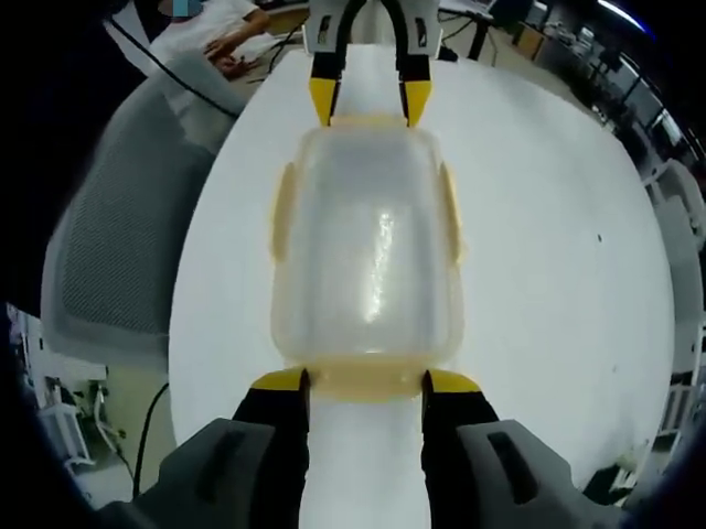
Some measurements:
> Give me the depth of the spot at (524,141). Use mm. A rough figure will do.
265
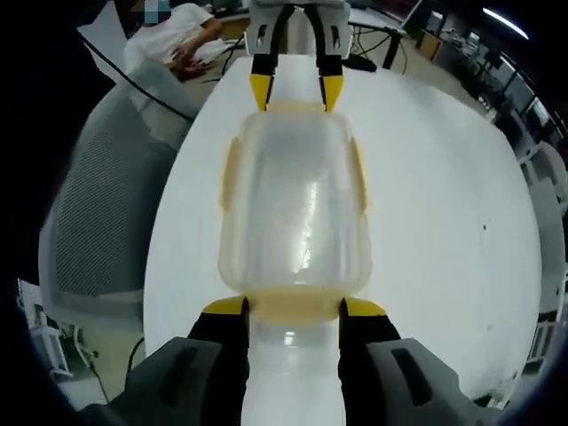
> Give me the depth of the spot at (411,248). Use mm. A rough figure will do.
211
